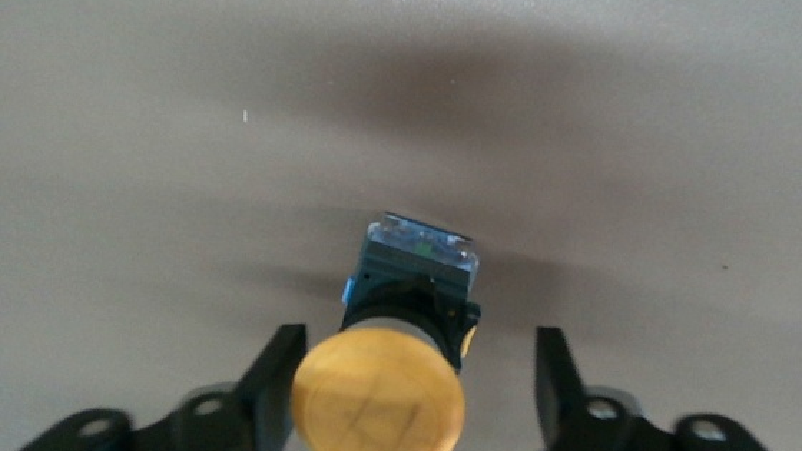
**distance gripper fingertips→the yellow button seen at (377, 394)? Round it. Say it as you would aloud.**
five centimetres

